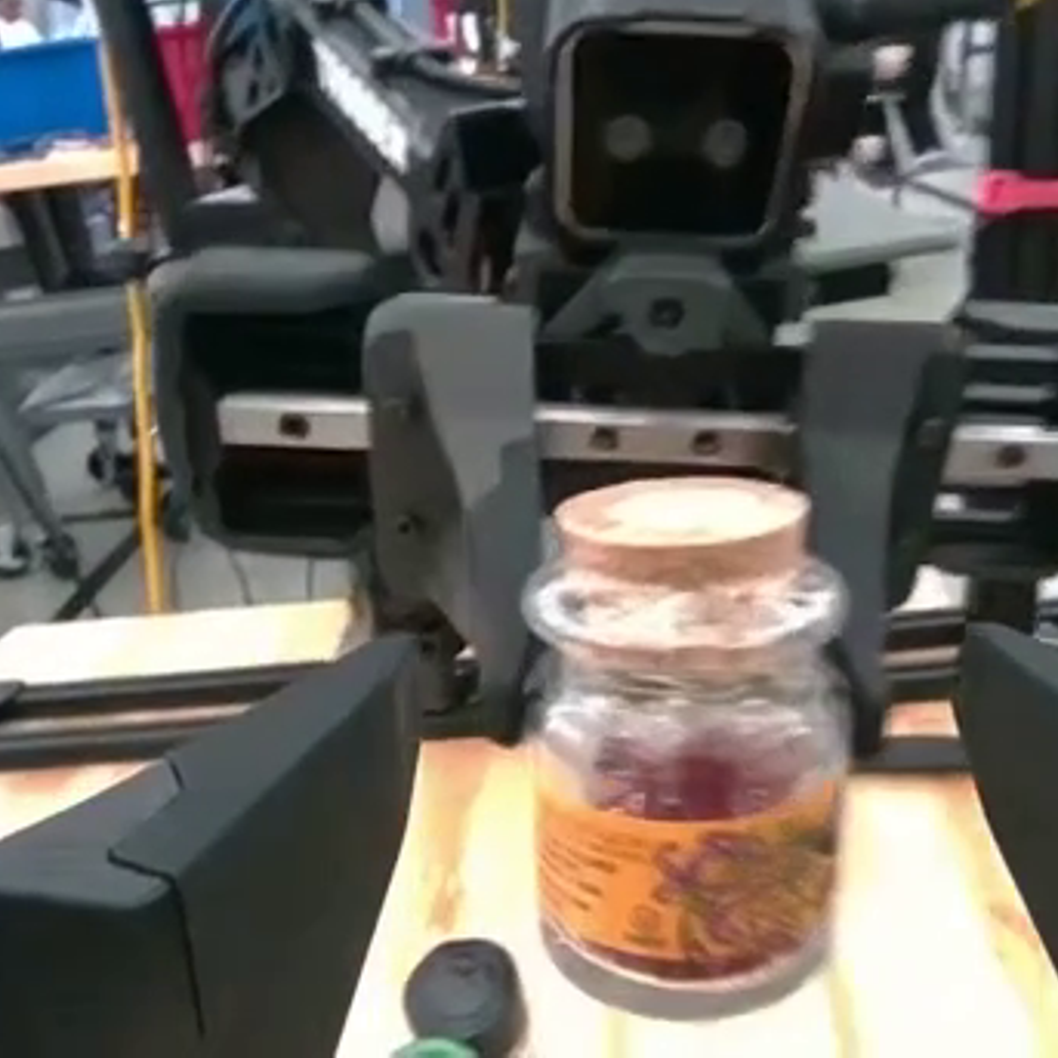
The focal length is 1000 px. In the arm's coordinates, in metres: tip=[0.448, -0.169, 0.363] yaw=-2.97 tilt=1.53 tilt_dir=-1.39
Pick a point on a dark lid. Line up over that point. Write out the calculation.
Dark lid: pixel (448, 994)
Going straight down, the gripper lands at: (695, 686)
Error right in the image: about -0.093 m
Error up in the image: about 0.174 m, after correcting for the viewing angle (in raw pixels, the point is below the landing spot)
Image right, in the arm's axes = (cos(yaw), sin(yaw)) = (cos(-2.97), sin(-2.97)) = (-0.985, -0.171)
Image up, in the arm's axes = (-sin(yaw), cos(yaw)) = (0.171, -0.985)
Move = error right * image right + error up * image up = -0.093 * (-0.985, -0.171) + 0.174 * (0.171, -0.985) = (0.121, -0.155) m
Target = tip + move = (0.448, -0.169) + (0.121, -0.155) = (0.569, -0.324) m
Length of the move = sqrt(0.121^2 + (-0.155)^2) = 0.197 m
Lined up to begin with (within 0.02 m)? 0.197 >= 0.02, so no
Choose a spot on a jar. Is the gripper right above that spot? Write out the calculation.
Jar: pixel (673, 766)
Going straight down, the gripper lands at: (695, 686)
Error right in the image: about -0.003 m
Error up in the image: about -0.002 m
Image right, in the arm's axes = (cos(yaw), sin(yaw)) = (cos(-2.97), sin(-2.97)) = (-0.985, -0.171)
Image up, in the arm's axes = (-sin(yaw), cos(yaw)) = (0.171, -0.985)
Move = error right * image right + error up * image up = -0.003 * (-0.985, -0.171) + (-0.002) * (0.171, -0.985) = (0.003, 0.002) m
Target = tip + move = (0.448, -0.169) + (0.003, 0.002) = (0.451, -0.167) m
Length of the move = sqrt(0.003^2 + 0.002^2) = 0.004 m
Lined up (within 0.02 m)? 0.004 < 0.02, so yes
